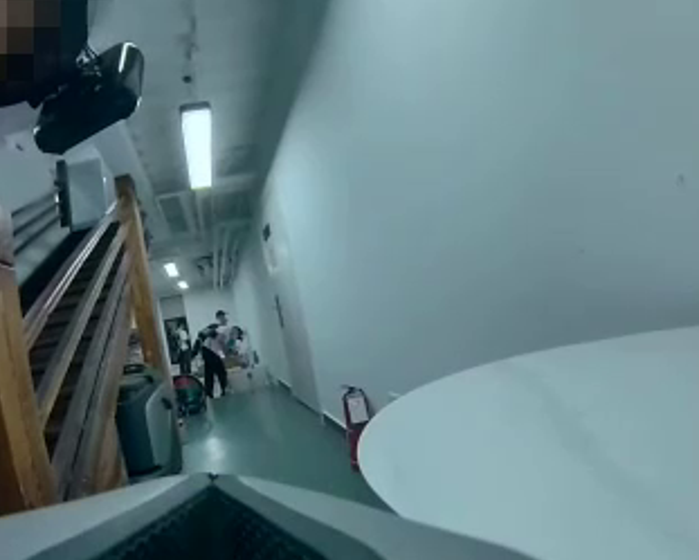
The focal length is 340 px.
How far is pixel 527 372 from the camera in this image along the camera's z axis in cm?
54.4

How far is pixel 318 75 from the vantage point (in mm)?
1693

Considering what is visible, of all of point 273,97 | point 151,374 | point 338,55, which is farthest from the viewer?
point 273,97

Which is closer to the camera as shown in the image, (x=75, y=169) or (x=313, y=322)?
(x=313, y=322)

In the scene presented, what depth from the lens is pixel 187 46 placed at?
1670 mm

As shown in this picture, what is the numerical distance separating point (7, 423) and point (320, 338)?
1.97 metres

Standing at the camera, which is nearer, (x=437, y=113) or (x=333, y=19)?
(x=437, y=113)

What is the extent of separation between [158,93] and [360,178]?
156.4cm

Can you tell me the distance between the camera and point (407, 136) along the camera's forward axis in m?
1.23

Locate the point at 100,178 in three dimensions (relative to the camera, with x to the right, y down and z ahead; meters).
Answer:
(-2.792, -1.289, 3.174)

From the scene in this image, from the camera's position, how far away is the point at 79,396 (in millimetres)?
854

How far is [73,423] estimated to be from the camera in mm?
761

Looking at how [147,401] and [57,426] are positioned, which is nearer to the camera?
[57,426]

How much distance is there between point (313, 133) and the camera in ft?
6.19

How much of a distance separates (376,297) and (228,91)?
1.83m

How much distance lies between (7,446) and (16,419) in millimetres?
64

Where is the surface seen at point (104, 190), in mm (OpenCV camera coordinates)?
(-2736, -1143, 3194)

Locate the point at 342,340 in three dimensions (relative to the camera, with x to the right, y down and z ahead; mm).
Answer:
(-31, 349, 1992)

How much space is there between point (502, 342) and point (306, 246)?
1.50 metres

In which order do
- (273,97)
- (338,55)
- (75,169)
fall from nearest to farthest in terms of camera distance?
(338,55)
(273,97)
(75,169)

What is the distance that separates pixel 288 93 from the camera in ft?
6.76

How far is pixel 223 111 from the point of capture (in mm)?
2395

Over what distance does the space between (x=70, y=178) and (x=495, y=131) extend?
422.5 cm
